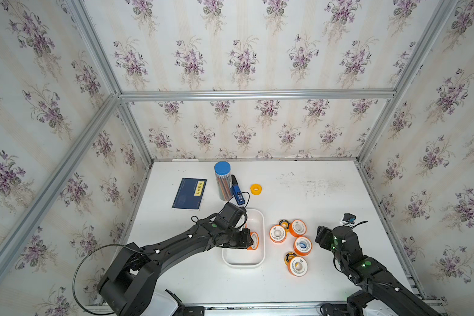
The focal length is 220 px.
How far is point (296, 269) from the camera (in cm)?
83.2
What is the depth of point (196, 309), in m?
0.763
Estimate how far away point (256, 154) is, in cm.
125.9
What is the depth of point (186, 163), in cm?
125.8
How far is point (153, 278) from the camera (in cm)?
43.1
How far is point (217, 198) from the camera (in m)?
1.071
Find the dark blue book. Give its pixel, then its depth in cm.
(191, 191), 108.7 cm
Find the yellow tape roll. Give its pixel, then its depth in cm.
(256, 189), 110.3 cm
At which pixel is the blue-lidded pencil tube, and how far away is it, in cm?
(223, 169), 93.5 cm
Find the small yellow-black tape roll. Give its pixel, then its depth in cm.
(288, 256), 87.4 cm
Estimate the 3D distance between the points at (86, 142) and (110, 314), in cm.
56.0
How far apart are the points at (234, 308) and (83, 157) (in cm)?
72.0
